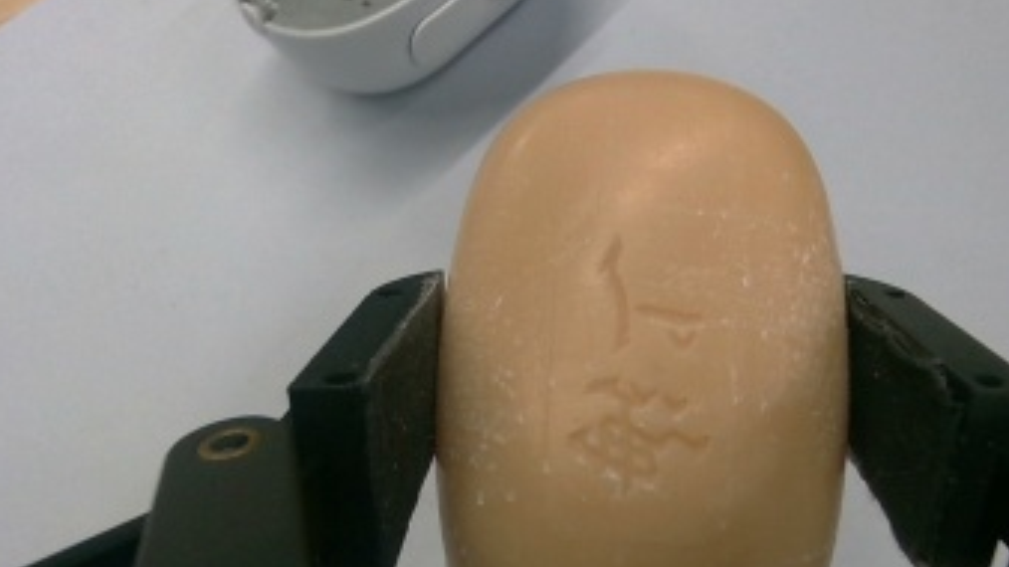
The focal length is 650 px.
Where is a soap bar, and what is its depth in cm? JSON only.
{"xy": [643, 407], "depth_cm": 8.1}
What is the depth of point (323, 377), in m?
0.07
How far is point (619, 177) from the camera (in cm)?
9.0
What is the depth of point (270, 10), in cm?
20.1
